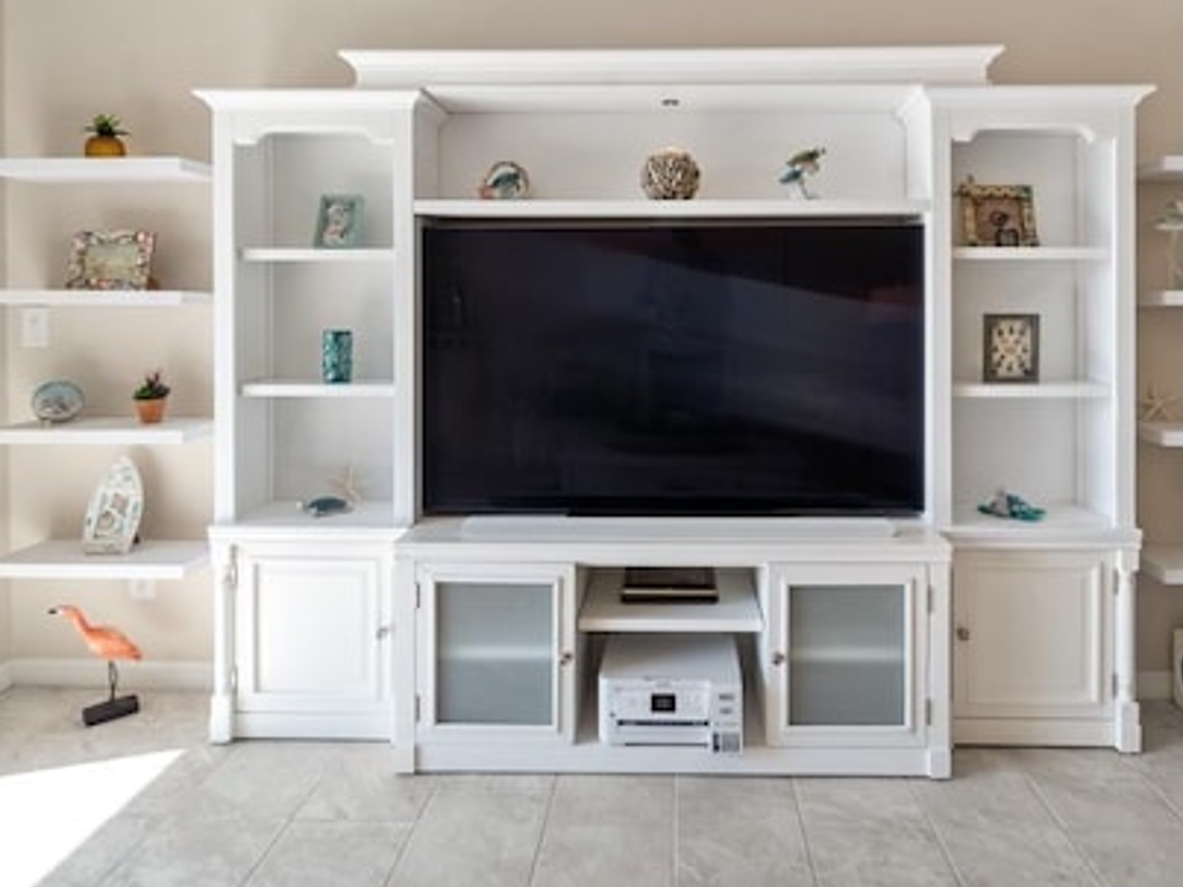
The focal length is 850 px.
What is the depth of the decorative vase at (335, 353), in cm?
251.4
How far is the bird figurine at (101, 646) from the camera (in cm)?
249.0
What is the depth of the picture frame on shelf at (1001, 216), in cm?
252.9
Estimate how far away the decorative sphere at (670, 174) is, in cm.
245.9
